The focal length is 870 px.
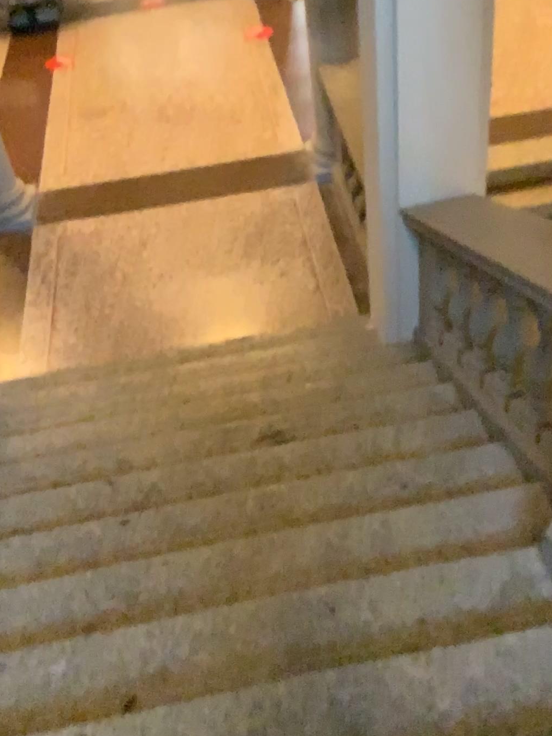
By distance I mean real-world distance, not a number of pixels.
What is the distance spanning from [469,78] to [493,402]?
135cm

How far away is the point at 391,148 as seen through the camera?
3.73 meters

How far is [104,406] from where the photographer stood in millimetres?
4537

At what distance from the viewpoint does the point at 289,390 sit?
4.29m

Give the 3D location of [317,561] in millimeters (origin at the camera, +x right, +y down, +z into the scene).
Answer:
(129, 598, 2666)

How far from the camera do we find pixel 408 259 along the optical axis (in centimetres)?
415

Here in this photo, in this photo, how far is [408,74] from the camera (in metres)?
3.51

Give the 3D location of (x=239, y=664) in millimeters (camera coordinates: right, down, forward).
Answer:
(-93, 770, 2256)

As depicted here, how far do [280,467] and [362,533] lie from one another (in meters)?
0.68

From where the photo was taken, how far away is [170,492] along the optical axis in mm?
3337

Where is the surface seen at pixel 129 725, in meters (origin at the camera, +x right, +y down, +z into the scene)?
(-0.34, 0.84, 2.05)

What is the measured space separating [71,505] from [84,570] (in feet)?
1.89

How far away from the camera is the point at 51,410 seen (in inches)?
182

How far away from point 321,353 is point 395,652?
2745mm

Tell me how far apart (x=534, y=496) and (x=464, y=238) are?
38.0 inches

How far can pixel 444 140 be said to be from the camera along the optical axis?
3.68m

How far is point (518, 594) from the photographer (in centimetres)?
228
